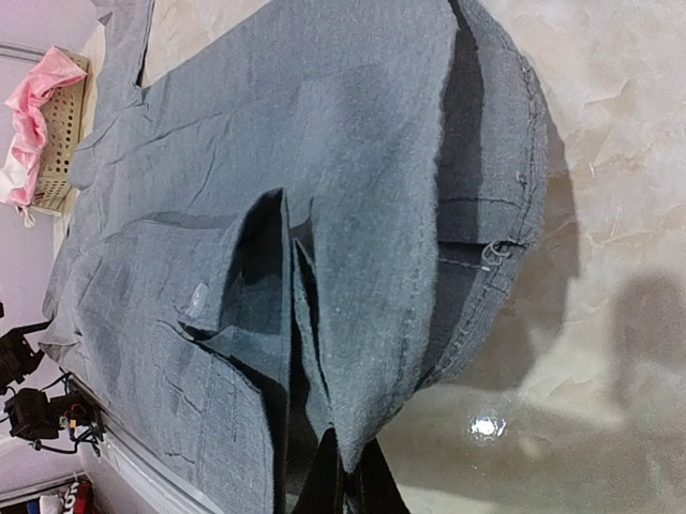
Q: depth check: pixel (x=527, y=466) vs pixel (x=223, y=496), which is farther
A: pixel (x=223, y=496)
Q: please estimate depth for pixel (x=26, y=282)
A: 22.9 inches
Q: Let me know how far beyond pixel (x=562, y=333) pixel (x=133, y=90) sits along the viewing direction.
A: 8.8 inches
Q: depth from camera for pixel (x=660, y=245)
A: 4.4 inches
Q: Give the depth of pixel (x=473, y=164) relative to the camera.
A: 5.8 inches
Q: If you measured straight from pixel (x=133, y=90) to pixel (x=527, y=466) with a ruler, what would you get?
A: 20.0 inches
